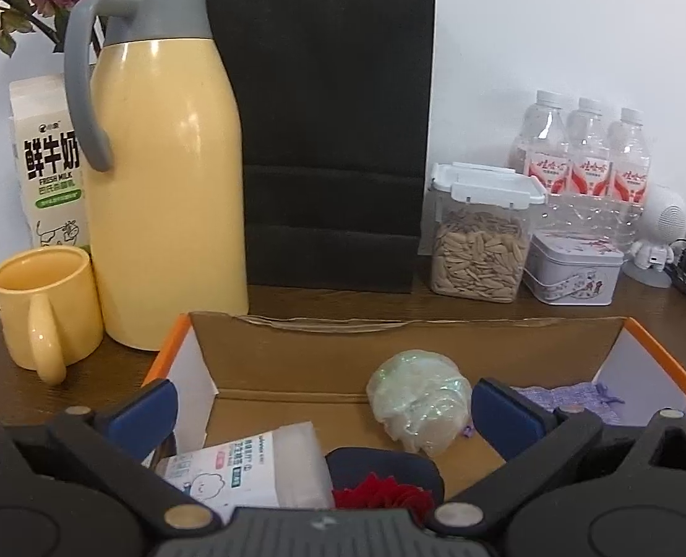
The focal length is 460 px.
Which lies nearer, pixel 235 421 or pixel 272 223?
pixel 235 421

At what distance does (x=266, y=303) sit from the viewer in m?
0.46

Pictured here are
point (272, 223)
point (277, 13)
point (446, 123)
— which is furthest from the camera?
point (446, 123)

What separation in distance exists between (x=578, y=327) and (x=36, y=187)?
49.2 cm

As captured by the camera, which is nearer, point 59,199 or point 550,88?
point 59,199

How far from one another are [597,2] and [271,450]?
0.61 metres

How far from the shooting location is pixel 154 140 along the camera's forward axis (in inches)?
11.62

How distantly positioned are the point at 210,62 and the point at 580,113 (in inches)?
17.18

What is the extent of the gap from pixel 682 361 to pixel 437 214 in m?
0.30

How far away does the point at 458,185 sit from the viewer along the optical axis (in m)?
0.42

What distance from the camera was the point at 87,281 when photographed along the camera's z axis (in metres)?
0.34

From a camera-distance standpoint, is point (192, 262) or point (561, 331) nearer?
point (561, 331)

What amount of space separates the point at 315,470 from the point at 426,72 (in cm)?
35.3

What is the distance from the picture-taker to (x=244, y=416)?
0.30m

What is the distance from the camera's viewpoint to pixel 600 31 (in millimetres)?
461

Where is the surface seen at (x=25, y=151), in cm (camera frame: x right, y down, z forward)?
(-30.4, -12.1, 35.5)

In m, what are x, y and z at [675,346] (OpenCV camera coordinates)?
(0.357, 0.074, 0.398)

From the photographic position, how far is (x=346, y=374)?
0.31 metres

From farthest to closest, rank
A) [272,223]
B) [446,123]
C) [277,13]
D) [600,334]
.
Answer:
[446,123] → [272,223] → [277,13] → [600,334]

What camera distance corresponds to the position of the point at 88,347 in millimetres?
343

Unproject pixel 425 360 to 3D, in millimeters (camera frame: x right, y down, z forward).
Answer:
(51, 50, 276)

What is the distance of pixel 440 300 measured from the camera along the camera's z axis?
478mm

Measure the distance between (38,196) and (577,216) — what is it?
604 mm
